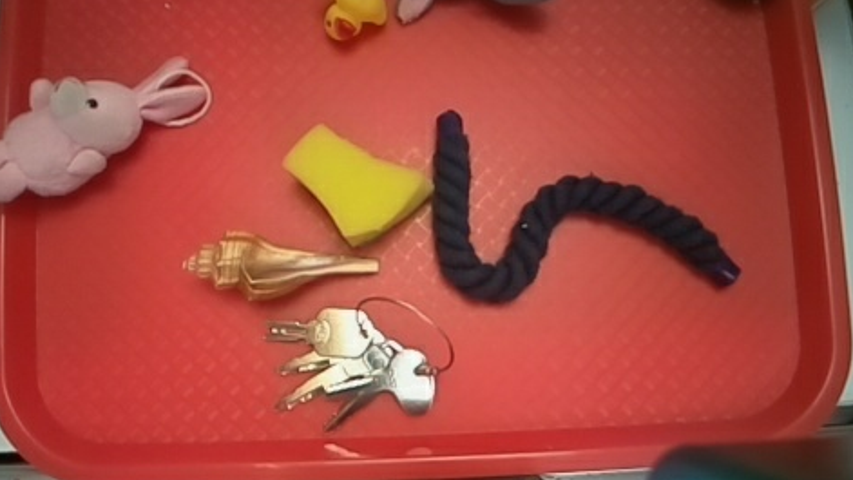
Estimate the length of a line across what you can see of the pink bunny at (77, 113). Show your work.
Physical size ≈ 4.0 cm
Edge pixels: (60, 82), (106, 164)
Apparent size = √((106 − 60)² + (164 − 82)²) = 94 px
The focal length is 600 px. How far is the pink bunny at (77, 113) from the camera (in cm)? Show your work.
Distance = focal length × physical size / apparent size = 600 × 4.0 / 94 = 25.5 cm
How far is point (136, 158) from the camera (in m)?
0.292
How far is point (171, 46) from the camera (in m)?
0.296
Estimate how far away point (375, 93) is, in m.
0.296
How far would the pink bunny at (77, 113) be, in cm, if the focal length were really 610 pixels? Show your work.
Distance = focal length × physical size / apparent size = 610 × 4.0 / 94 = 26.0 cm
